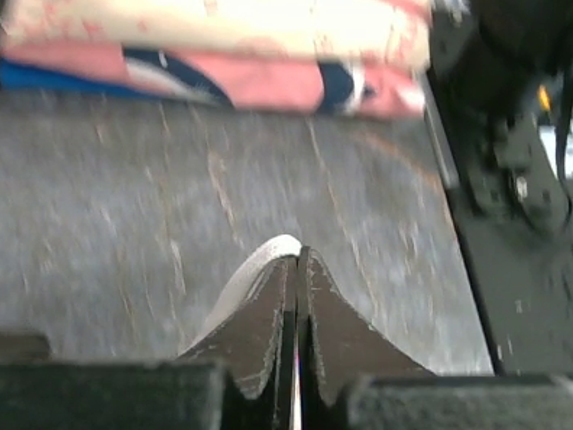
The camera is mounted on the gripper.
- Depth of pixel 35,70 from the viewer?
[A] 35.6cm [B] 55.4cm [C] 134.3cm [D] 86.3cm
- A
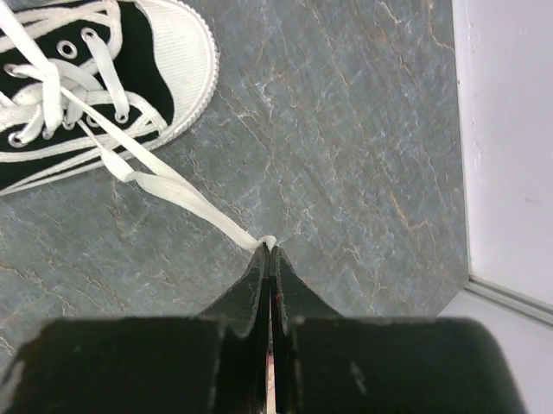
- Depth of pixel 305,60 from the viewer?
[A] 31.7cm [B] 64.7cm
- A
